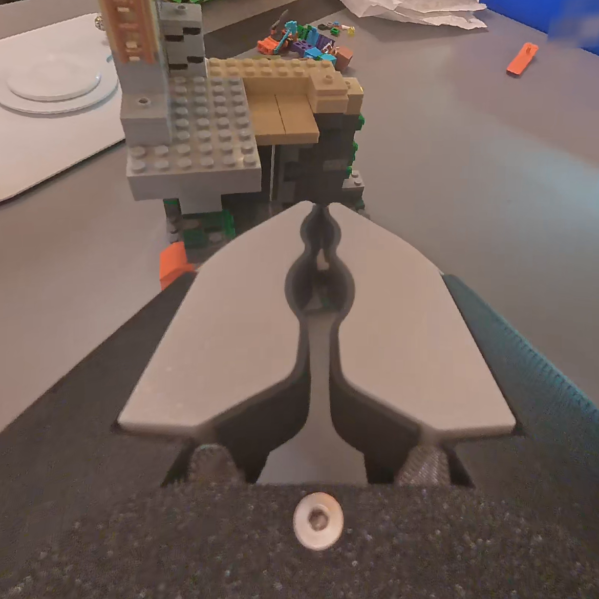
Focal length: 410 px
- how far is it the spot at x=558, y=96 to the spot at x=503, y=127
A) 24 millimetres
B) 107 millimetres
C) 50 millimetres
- B) 107 millimetres
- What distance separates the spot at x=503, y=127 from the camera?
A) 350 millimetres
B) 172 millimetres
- A) 350 millimetres
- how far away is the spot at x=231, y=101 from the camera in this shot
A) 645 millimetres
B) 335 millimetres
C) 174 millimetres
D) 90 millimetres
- C) 174 millimetres
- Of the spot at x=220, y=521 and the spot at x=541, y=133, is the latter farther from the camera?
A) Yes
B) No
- A) Yes
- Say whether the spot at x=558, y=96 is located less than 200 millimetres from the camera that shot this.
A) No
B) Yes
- A) No
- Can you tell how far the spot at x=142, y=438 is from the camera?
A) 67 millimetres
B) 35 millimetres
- A) 67 millimetres
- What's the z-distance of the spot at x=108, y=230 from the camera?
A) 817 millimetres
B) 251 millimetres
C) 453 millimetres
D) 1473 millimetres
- B) 251 millimetres
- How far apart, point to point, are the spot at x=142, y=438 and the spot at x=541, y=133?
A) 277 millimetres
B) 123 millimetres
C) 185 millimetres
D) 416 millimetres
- D) 416 millimetres
